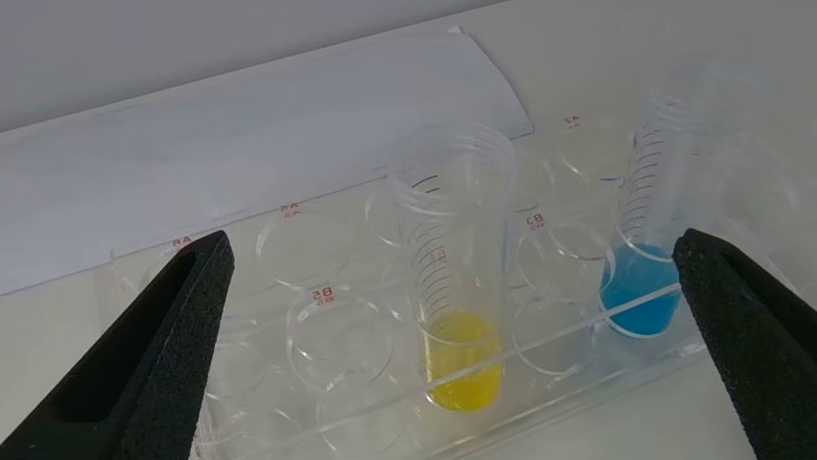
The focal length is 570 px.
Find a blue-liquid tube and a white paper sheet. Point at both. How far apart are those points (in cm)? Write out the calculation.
Blue-liquid tube: pixel (668, 177), depth ≈ 16.2 cm
White paper sheet: pixel (163, 168), depth ≈ 29.1 cm
Difference in the image plane ≈ 20.5 cm
Depth difference = 29.1 − 16.2 = 12.9 cm
Straight-line distance = √(difference in the image plane² + depth difference²) = √(20.5² + 12.9²) = 24.2 cm
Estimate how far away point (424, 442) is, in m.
0.215
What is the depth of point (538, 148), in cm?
29.9
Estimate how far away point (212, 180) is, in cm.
28.6
